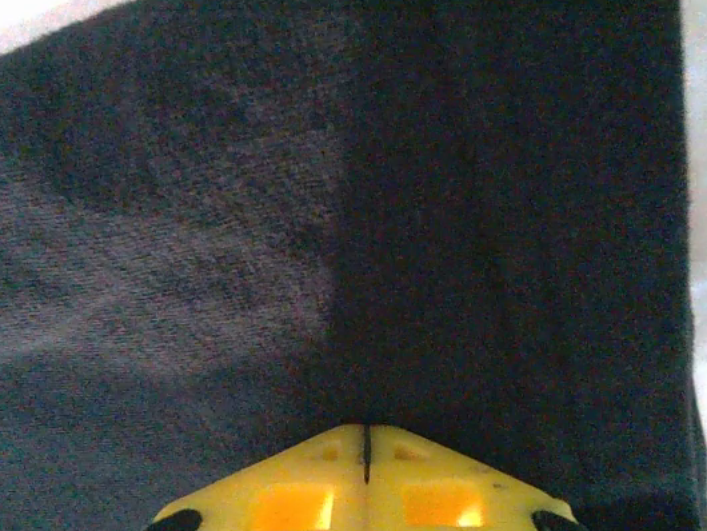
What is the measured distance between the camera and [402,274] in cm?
8.0

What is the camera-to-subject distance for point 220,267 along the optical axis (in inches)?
3.32

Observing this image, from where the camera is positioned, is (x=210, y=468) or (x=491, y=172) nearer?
(x=491, y=172)

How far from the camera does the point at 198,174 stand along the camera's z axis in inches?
3.09

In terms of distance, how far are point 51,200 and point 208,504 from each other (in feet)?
0.171

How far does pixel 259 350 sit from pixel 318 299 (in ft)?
0.049

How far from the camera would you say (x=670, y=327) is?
0.258ft

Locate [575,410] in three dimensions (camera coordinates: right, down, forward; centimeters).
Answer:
(3.7, 2.4, 8.6)

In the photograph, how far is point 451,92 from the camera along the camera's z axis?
0.226 ft

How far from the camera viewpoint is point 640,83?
0.214ft

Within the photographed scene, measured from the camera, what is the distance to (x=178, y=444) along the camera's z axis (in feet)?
0.333

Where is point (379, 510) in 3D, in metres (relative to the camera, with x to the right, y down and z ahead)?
(0.003, 0.030, 0.064)

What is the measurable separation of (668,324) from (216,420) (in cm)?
7.8

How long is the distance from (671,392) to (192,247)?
80mm

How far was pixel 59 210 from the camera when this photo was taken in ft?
0.271

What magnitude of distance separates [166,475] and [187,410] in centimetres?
1.8

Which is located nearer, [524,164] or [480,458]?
[524,164]

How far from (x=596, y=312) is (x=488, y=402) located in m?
0.023

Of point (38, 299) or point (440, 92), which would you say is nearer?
point (440, 92)

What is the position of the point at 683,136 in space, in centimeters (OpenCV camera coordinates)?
(4.4, -1.7, 6.7)

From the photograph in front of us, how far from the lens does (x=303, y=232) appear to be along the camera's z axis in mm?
80
